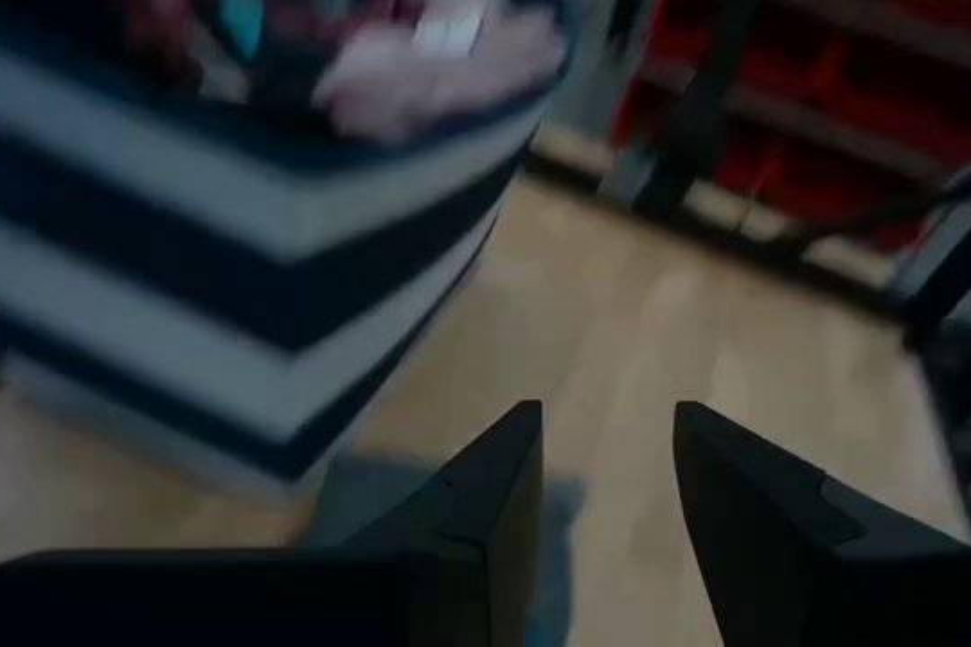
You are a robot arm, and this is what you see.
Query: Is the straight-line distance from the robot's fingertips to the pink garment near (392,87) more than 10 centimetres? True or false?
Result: true
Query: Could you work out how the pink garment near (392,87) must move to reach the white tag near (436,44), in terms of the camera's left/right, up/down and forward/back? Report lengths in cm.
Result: 2.0 right, 2.9 up and 1.2 forward
